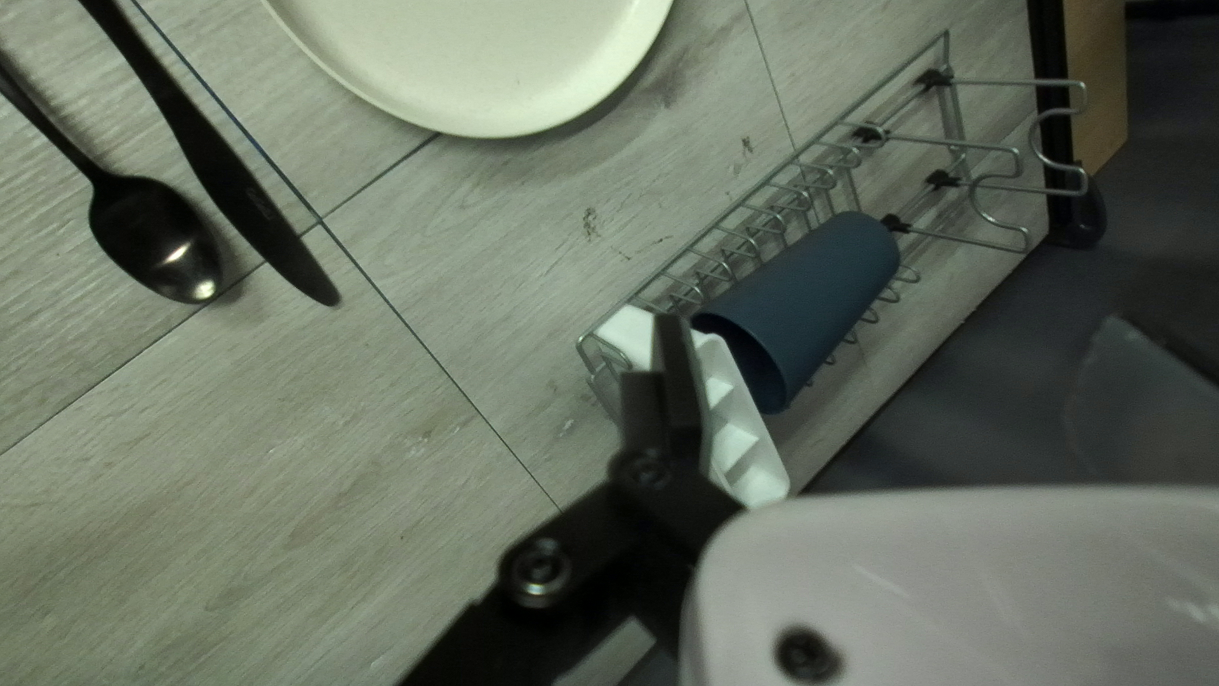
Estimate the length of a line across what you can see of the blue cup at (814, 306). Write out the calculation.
Actual size ≈ 7.3 cm
Edges: (774, 257), (841, 340)
Size in pixels = √((841 - 774)² + (340 - 257)²) = 107 px
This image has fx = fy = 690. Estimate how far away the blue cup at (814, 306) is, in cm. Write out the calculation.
Distance from the camera = focal length × actual size / size in pixels = 690 × 7.3 / 107 = 47.1 cm
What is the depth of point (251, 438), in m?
0.377
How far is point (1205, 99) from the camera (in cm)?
76.0
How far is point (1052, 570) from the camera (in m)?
0.074
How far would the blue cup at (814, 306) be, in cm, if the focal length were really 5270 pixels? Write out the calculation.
Distance from the camera = focal length × actual size / size in pixels = 5270 × 7.3 / 107 = 359.5 cm
